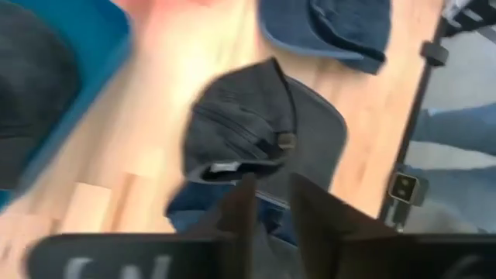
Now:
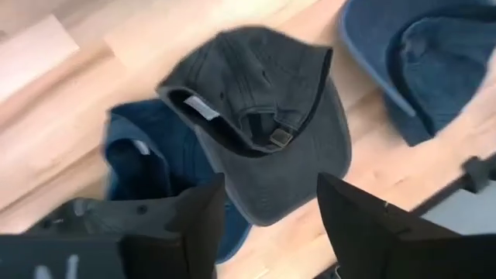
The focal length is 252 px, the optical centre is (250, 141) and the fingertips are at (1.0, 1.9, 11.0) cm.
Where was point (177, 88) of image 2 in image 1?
[203, 169]
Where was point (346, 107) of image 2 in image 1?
[312, 83]
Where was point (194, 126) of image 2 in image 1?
[231, 182]
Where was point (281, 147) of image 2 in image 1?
[292, 147]
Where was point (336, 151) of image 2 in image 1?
[330, 121]
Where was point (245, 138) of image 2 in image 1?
[265, 162]
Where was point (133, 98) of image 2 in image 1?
[172, 190]
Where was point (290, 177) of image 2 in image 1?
[313, 161]
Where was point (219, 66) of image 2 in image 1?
[211, 128]
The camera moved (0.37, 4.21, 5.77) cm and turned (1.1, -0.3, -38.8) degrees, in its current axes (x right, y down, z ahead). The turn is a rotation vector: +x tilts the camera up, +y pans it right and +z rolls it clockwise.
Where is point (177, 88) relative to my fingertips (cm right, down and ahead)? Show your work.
Match in image 1: (203, 169)
Lens distortion: small
Without the rotation = (203, 169) rotated by (-1.1, 0.3, 38.8) degrees = (195, 138)
Disparity in y = 138 − 88 = 50 px
Pixels from centre = 138 − 141 = -3 px
Depth = (focal length × move down − pixels from centre × move ahead) ÷ disparity = (252 × 4.21 − (-3) × 5.77) ÷ 50 = (1060.92 − (-17.31)) ÷ 50 = 1078.23 ÷ 50 = 21.6 cm
Right of the camera = (x − centre x) × depth ÷ focal length = (177 − 250) × 21.6 ÷ 252 = -6.3 cm
Down from the camera = (y − centre y) × depth ÷ focal length = (88 − 141) × 21.6 ÷ 252 = -4.5 cm
From the fingertips = (right, down, depth) − fingertips = (-6.3, -4.5, 21.6) − (1.0, 1.9, 11.0) = (-7.3, -6.4, 10.6) cm
Between the fingers? no
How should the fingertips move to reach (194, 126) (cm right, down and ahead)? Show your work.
Match in image 1: (231, 182)
Lens distortion: small
Without the rotation = (231, 182) rotated by (-1.1, 0.3, 38.8) degrees = (209, 166)
Disparity in y = 166 − 126 = 40 px
Pixels from centre = 166 − 141 = 25 px
Depth = (focal length × move down − pixels from centre × move ahead) ÷ disparity = (252 × 4.21 − 25 × 5.77) ÷ 40 = (1060.92 − 144.25) ÷ 40 = 916.67 ÷ 40 = 22.9 cm
Right of the camera = (x − centre x) × depth ÷ focal length = (194 − 250) × 22.9 ÷ 252 = -5.1 cm
Down from the camera = (y − centre y) × depth ÷ focal length = (126 − 141) × 22.9 ÷ 252 = -1.4 cm
From the fingertips = (right, down, depth) − fingertips = (-5.1, -1.4, 22.9) − (1.0, 1.9, 11.0) = (-6.1, -3.3, 11.9) cm
Between the fingers? no
